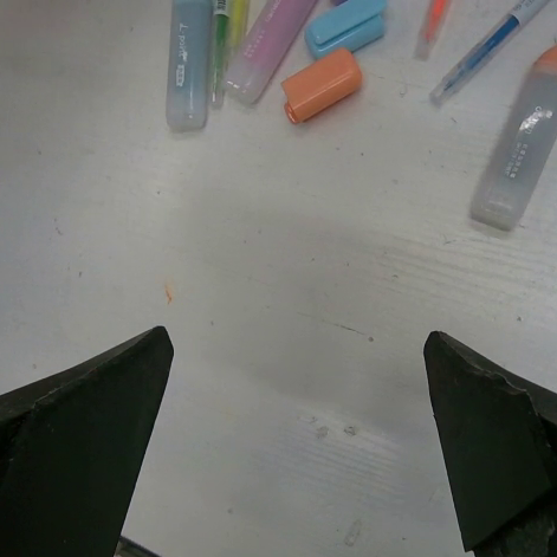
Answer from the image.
[INFO] the orange pen seen at (x=429, y=30) distance along gripper axis: 177 mm.
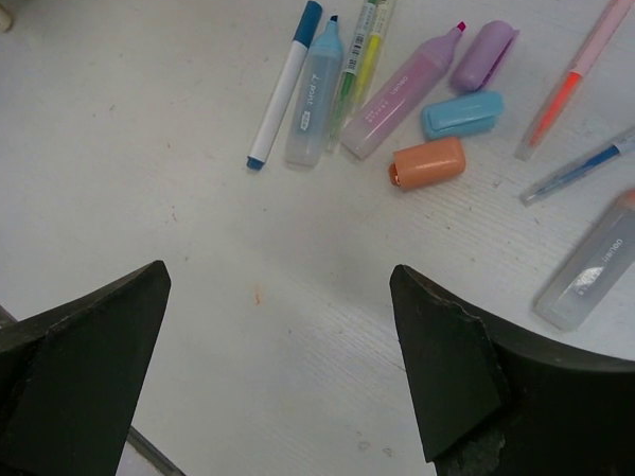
[INFO] the yellow highlighter seen at (x=378, y=38) distance along gripper axis: 189 mm.
